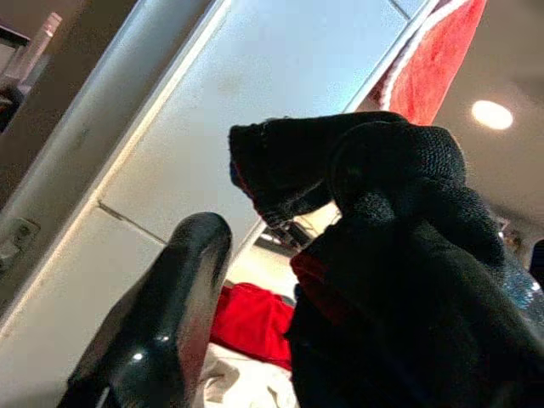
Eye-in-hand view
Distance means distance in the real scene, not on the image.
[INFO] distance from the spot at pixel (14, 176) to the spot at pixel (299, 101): 25.3 cm
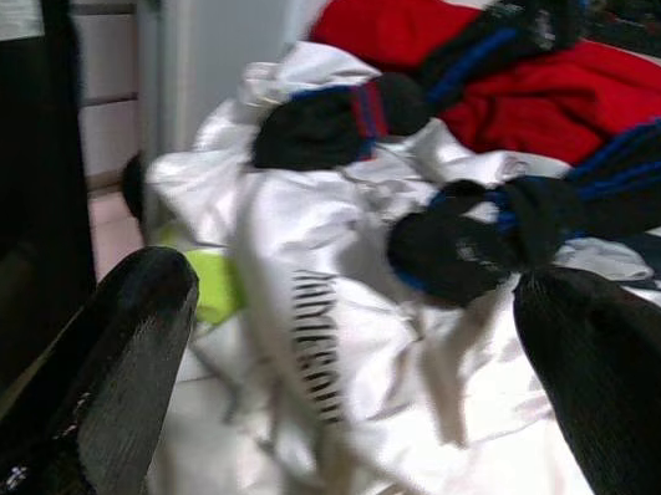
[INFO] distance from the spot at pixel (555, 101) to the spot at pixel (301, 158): 15.0 cm
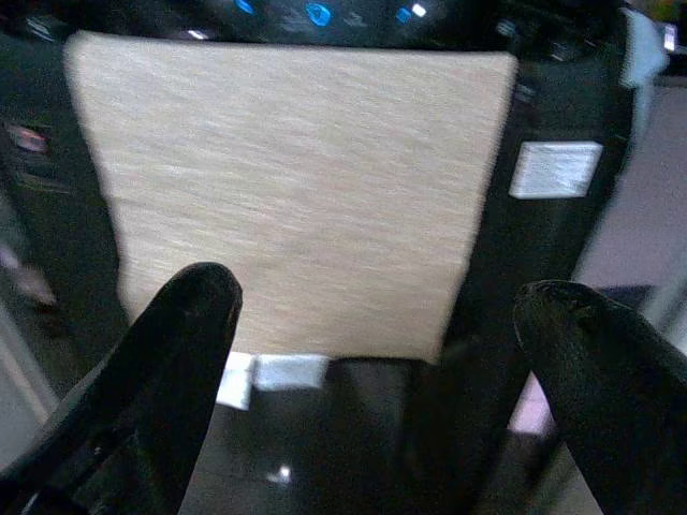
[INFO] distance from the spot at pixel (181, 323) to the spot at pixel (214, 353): 1.2 cm
